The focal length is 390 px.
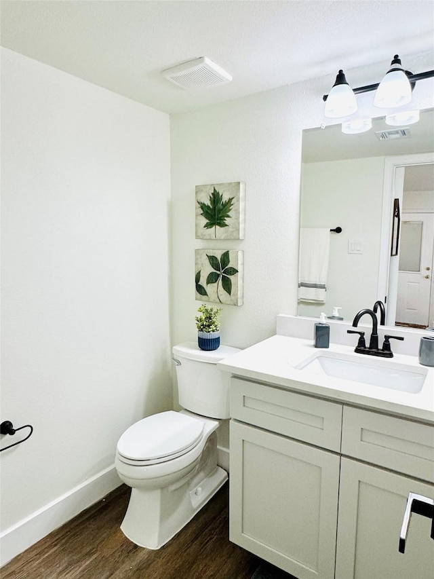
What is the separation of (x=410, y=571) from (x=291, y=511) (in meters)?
0.42

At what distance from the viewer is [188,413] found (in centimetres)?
221

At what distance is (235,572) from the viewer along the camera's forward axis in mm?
1663

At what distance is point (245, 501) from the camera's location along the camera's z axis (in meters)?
1.64

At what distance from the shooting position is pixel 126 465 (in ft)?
5.72

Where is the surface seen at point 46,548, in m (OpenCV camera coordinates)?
(-0.79, 1.20, 1.79)

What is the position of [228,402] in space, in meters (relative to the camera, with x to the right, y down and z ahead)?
(0.06, 0.61, 2.09)

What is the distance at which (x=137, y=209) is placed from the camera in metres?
2.24

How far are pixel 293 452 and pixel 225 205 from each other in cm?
133

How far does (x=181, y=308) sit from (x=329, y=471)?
1399mm

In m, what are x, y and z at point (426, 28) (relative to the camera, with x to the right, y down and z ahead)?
(0.78, -0.96, 1.43)

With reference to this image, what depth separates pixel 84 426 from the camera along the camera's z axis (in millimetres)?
2037

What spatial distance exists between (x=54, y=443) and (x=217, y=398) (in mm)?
839

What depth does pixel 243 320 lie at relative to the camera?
2.26 metres

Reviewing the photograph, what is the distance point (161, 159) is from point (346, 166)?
43.9 inches

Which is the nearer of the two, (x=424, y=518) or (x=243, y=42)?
(x=424, y=518)

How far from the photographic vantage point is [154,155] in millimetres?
2332

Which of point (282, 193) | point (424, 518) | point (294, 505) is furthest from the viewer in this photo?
point (282, 193)

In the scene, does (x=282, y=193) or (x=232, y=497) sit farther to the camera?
(x=282, y=193)

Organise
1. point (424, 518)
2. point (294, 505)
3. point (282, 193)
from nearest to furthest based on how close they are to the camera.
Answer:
point (424, 518) → point (294, 505) → point (282, 193)

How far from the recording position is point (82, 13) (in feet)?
4.39

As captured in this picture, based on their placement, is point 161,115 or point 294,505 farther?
point 161,115

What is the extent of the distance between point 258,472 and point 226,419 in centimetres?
64
